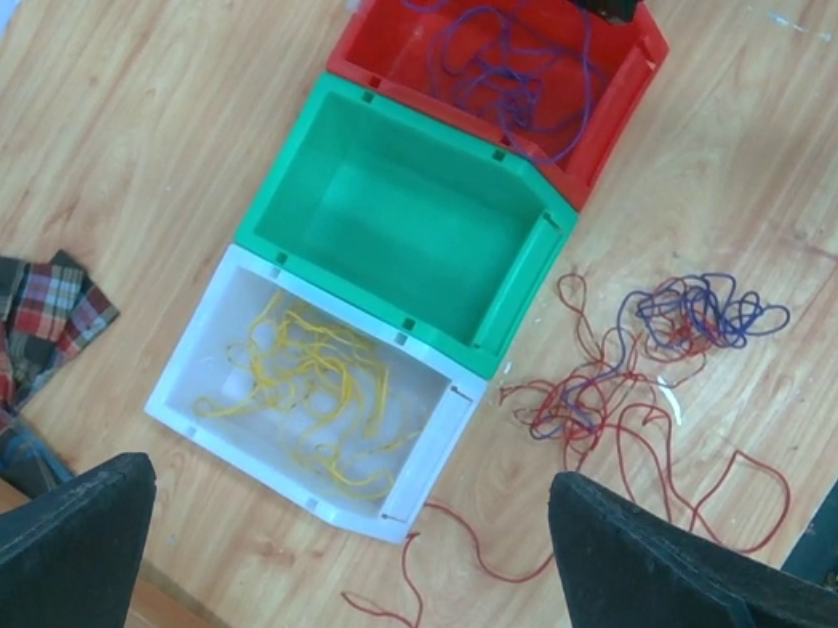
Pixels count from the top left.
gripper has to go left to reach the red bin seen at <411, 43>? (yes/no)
no
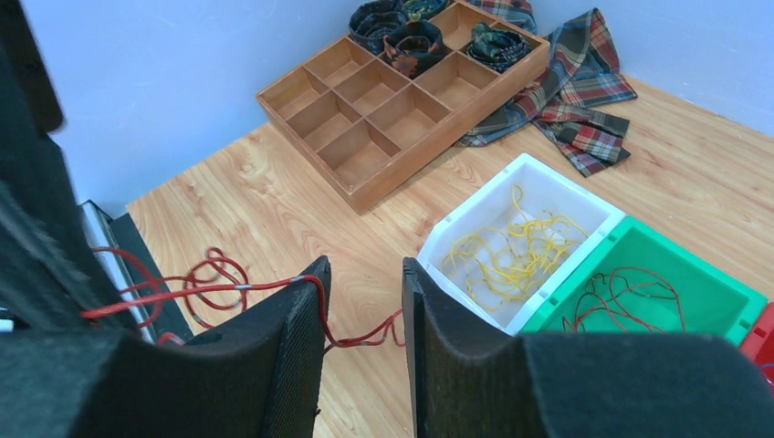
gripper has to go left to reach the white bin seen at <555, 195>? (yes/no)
no
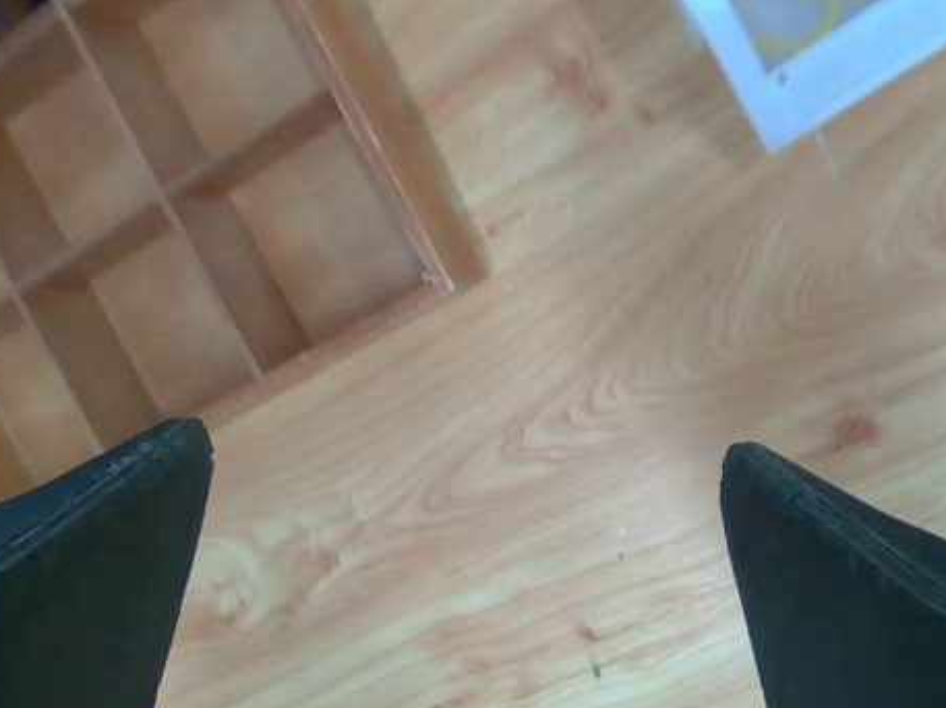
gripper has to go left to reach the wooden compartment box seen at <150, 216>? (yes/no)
yes
